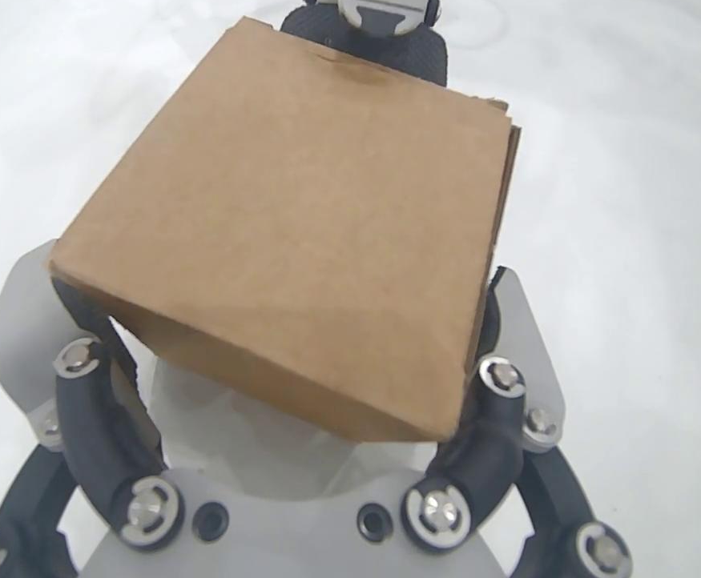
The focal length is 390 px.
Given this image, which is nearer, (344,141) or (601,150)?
(344,141)

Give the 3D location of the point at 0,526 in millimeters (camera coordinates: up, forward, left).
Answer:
(-42, 58, 59)

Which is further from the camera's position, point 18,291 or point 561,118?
point 561,118

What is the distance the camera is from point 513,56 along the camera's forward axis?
0.238 m

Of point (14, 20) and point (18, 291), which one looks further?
point (14, 20)

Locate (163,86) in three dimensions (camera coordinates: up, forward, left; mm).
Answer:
(110, 186, 101)

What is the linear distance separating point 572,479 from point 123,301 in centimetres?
9.6

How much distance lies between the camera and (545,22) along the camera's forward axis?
259 mm

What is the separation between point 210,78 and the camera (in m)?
0.094

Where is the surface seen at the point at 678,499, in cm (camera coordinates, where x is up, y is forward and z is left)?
(-7.7, 15.2, -12.0)

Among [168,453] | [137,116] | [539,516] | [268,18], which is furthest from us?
[268,18]

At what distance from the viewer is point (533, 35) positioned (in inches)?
9.87

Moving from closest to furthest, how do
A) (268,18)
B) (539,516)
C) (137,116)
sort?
(539,516) < (137,116) < (268,18)

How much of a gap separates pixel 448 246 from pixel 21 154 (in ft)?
0.660

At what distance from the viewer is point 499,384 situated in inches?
3.45

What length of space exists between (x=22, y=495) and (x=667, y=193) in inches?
11.35

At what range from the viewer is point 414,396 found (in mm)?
76

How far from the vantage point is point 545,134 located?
0.216 m

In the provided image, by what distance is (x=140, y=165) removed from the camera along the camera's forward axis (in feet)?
0.269

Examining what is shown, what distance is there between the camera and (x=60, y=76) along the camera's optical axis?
0.178 meters

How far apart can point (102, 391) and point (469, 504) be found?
7.0 cm

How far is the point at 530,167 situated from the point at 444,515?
190 millimetres
